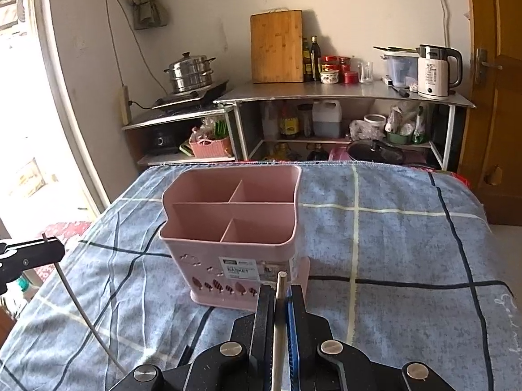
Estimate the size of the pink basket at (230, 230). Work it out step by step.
Physical span: about 16.9 cm
Opposite edges: (229, 166), (238, 308)
Apparent span = sqrt((238 - 229)^2 + (308 - 166)^2) = 142 px
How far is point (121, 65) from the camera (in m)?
1.237
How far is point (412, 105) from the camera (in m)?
1.193
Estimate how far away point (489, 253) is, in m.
0.313
